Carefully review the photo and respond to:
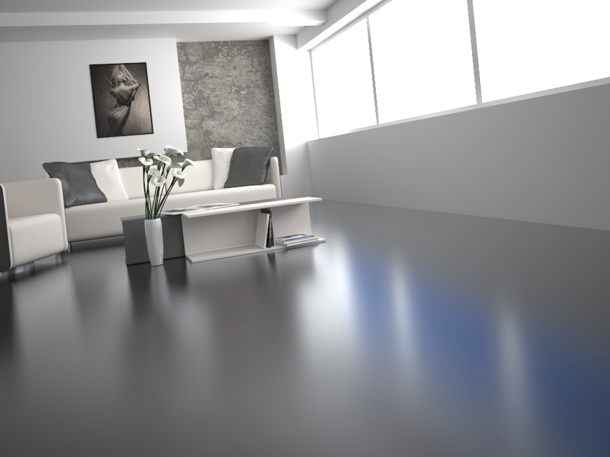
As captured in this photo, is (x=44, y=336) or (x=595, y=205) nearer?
(x=44, y=336)

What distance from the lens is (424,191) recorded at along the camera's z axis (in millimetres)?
5259

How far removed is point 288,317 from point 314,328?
0.20 meters

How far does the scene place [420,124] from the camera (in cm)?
514

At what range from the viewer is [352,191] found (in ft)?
22.7

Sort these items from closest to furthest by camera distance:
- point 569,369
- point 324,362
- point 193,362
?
point 569,369, point 324,362, point 193,362

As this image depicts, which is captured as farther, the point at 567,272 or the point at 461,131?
the point at 461,131

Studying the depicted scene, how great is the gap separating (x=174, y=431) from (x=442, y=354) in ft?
2.58

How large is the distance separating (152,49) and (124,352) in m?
6.39

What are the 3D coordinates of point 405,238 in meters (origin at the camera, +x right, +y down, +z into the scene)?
(0.68, 0.07, 3.78)

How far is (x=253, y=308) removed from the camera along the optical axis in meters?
2.40

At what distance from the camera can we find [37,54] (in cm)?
703

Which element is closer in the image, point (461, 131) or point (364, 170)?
point (461, 131)

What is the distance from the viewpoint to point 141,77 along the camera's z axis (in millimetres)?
7456

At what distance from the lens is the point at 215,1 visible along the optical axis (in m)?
6.04

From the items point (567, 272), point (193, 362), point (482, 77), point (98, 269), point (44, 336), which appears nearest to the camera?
point (193, 362)

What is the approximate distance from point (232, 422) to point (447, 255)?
1.97 meters

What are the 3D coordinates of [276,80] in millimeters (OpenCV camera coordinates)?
(-437, -2240, 8171)

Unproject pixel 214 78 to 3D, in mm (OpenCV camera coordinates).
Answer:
(-1359, -2246, 8052)

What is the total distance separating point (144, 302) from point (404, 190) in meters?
3.52

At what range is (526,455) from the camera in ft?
3.68

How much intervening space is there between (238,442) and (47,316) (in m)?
1.72

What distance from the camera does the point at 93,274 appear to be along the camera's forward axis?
3636 mm
